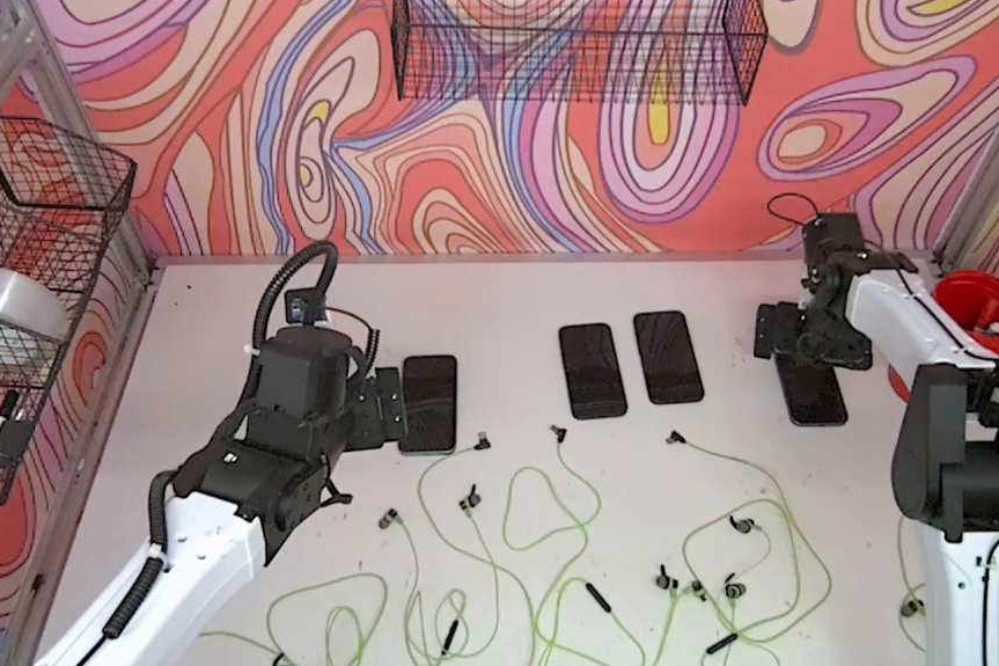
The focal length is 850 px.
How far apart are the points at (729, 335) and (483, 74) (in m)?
0.47
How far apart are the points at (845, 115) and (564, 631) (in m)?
0.74
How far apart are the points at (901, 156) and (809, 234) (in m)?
0.30
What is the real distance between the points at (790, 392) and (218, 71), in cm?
81.1
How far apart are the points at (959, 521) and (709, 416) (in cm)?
42.6
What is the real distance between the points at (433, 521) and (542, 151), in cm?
51.1
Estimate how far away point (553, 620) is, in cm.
89.7
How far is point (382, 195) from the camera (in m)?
1.19
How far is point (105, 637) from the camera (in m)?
0.46
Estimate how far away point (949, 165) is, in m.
1.15
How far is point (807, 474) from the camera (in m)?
1.01
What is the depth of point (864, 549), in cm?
94.7
